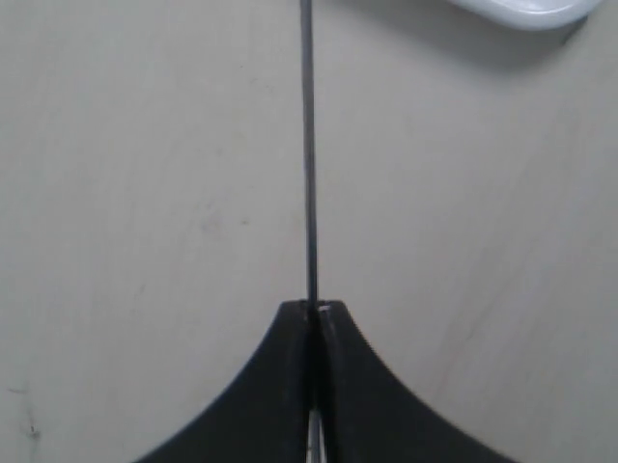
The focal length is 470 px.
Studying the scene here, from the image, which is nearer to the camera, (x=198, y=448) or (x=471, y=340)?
(x=198, y=448)

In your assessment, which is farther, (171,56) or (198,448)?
(171,56)

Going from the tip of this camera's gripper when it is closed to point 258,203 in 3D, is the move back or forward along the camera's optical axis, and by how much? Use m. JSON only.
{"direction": "forward", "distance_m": 0.079}

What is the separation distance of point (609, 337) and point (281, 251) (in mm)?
141

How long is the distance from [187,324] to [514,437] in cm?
14.9

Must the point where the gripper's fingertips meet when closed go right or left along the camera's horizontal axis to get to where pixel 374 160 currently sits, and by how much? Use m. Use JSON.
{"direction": "right", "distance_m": 0.026}

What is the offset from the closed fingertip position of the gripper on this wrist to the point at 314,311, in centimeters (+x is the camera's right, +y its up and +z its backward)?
(0.0, 0.9, 1.1)

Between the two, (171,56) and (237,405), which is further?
(171,56)

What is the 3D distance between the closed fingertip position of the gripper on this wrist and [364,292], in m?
0.085

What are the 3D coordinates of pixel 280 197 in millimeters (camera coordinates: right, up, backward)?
(-11, 5, -198)

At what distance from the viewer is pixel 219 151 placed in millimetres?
197

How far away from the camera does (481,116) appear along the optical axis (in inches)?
7.48

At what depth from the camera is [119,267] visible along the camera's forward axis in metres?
0.207

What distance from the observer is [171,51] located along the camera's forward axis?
0.193 meters

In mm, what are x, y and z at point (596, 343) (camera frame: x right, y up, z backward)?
(120, -56, -200)

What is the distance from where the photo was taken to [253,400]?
0.074 m

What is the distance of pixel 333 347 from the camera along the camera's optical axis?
0.299 feet

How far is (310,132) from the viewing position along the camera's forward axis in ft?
0.637

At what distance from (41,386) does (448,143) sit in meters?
0.208

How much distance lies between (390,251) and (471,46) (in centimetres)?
8.7

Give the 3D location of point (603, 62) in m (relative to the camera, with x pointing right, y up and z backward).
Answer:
(0.114, 0.057, -0.185)

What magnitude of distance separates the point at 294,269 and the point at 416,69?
9.5 cm

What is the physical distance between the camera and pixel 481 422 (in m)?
0.207

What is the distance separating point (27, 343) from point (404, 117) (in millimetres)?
192

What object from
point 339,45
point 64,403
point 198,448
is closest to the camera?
point 198,448

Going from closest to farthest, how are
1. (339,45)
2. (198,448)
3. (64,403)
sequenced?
1. (198,448)
2. (339,45)
3. (64,403)

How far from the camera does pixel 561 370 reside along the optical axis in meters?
0.202
